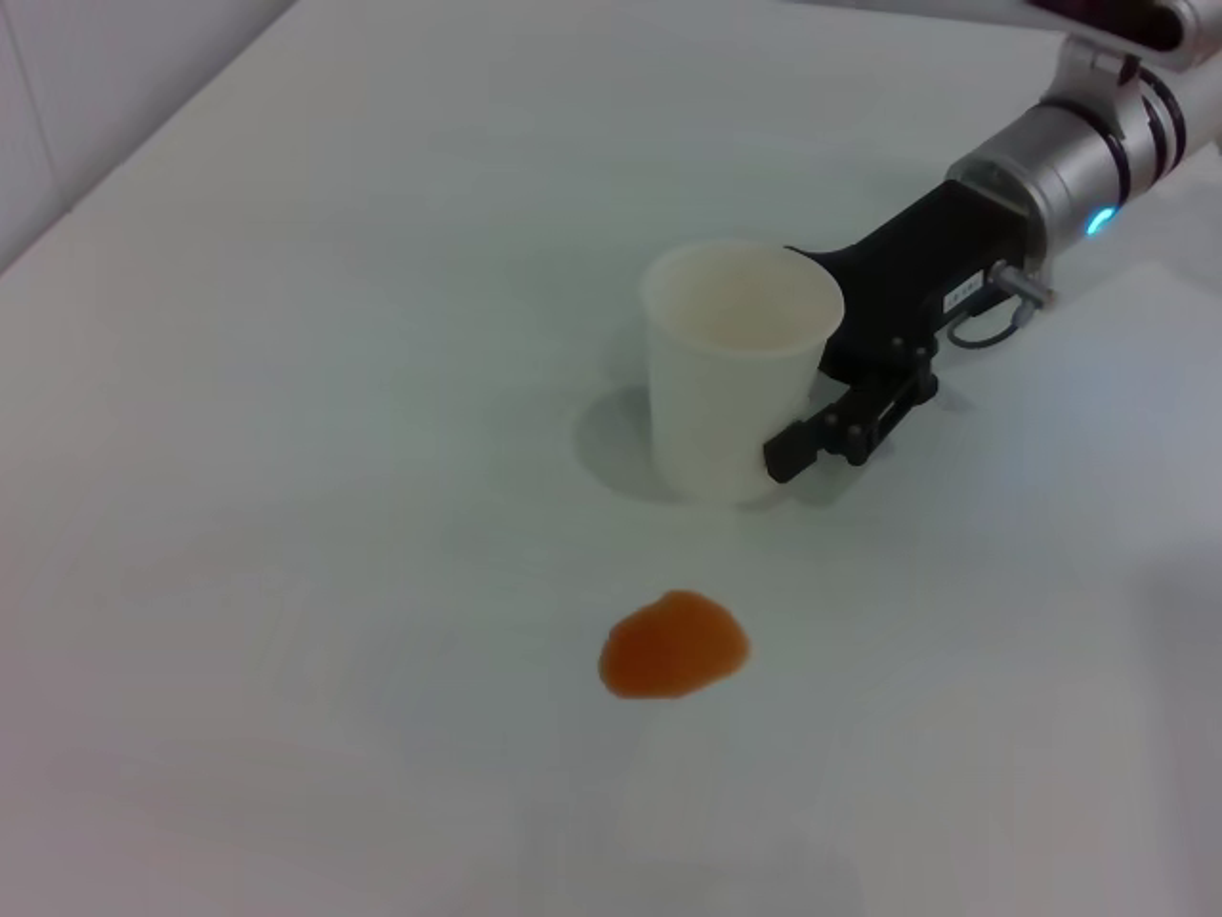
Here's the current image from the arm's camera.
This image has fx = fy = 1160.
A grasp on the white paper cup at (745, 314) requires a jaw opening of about 61 mm.
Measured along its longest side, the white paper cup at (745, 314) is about 99 mm.
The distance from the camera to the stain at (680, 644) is 400 mm.
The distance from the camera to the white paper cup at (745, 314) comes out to 433 mm.
